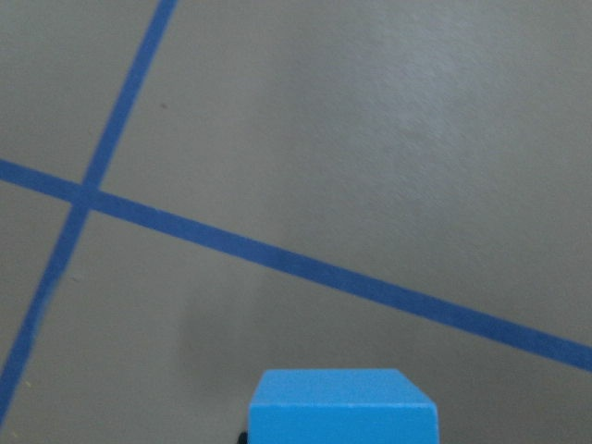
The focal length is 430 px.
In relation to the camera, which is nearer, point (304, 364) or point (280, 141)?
point (304, 364)

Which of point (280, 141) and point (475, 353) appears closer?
point (475, 353)

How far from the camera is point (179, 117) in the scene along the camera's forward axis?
0.737 ft

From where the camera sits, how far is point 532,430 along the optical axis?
18.5 cm

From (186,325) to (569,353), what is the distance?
175 mm

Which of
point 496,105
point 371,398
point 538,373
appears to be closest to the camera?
point 371,398

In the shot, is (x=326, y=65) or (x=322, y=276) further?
(x=326, y=65)

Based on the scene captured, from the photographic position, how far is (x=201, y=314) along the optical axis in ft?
0.663

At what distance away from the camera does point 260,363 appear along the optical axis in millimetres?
196

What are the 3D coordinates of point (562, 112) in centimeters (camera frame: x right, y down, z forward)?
(13.5, -5.5, 21.6)

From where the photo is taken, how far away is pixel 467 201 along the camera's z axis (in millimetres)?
208

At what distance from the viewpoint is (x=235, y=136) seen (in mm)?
221

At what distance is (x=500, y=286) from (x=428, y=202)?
0.167ft

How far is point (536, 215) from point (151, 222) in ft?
0.616

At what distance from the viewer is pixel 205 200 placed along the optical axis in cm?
21.5

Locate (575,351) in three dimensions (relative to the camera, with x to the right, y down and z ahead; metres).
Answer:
(0.126, 0.059, 0.191)

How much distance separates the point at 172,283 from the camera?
20.6cm

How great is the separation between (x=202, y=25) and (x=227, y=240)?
0.122m

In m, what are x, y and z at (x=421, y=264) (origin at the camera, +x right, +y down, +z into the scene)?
(0.059, 0.021, 0.202)

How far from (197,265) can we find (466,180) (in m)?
0.138

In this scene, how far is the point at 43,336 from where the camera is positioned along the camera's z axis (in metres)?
0.204

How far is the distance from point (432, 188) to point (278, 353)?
109 millimetres

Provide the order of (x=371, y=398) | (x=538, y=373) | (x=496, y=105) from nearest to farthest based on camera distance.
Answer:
(x=371, y=398) < (x=538, y=373) < (x=496, y=105)
